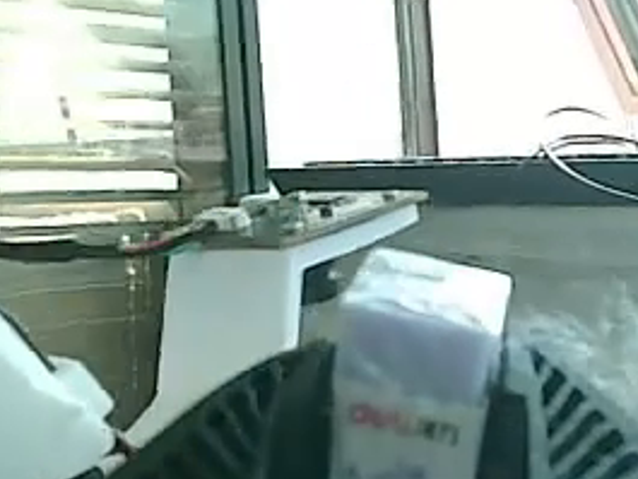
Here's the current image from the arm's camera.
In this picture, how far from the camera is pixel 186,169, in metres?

It's roughly 0.872m from the lens.

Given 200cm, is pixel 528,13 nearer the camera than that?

Yep.

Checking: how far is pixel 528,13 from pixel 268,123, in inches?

Around 12.6in.

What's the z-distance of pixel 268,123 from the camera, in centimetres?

The camera is 90.6cm from pixel 268,123.

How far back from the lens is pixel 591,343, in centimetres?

I'd estimate 59.8cm.

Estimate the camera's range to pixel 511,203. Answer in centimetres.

About 62.8cm from the camera.

